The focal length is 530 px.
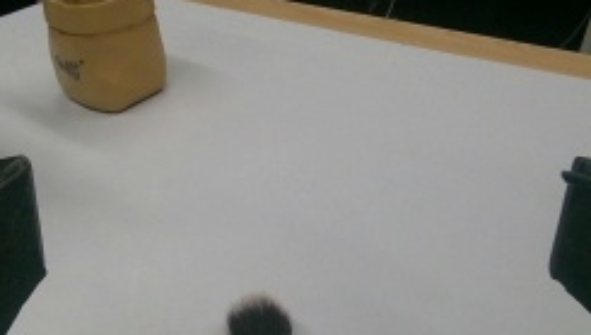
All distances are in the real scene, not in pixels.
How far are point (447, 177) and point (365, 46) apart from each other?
0.18 m

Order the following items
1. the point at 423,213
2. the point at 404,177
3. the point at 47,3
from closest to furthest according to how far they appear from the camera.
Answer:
the point at 423,213 < the point at 404,177 < the point at 47,3

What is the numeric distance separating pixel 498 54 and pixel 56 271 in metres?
0.38

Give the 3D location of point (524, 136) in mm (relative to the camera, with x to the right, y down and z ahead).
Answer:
(132, -18, 316)

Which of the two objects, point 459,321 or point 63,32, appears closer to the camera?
point 459,321

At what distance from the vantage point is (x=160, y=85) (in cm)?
37.1

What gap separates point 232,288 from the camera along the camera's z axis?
8.83 inches

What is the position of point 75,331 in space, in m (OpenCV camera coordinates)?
(-0.089, 0.067, 0.206)

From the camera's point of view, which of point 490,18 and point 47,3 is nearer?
point 47,3

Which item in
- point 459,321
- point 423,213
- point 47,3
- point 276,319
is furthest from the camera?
point 47,3

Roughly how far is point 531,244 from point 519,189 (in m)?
0.04

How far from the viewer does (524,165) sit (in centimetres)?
29.3

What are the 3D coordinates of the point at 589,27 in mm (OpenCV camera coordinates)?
(798, -382, 1488)

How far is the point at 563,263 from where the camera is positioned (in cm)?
9.1

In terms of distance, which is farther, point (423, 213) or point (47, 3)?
point (47, 3)

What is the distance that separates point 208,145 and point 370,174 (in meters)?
0.10

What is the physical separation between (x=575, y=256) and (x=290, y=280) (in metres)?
0.15

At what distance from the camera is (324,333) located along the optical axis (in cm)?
20.5

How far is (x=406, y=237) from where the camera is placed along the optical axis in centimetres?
24.9

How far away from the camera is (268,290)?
0.732 ft

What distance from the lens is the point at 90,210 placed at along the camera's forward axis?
0.27 metres

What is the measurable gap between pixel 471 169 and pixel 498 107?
0.07 m

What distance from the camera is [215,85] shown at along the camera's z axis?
38.5cm
